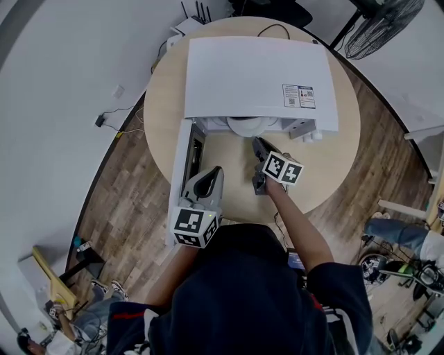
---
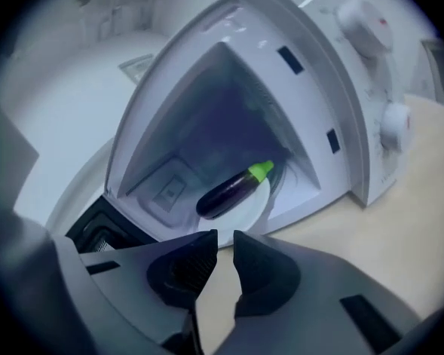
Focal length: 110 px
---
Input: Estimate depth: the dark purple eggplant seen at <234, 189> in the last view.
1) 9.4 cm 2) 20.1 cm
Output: 2) 20.1 cm
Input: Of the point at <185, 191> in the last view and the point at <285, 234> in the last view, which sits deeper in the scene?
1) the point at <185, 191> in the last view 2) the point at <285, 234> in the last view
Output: 1) the point at <185, 191> in the last view
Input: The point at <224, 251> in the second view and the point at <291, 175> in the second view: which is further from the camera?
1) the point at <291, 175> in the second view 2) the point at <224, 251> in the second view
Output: 2) the point at <224, 251> in the second view
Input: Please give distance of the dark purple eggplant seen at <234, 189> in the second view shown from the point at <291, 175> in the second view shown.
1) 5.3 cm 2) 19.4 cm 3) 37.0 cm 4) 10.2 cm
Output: 4) 10.2 cm
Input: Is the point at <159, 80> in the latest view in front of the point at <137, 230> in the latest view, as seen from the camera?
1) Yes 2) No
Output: 1) Yes
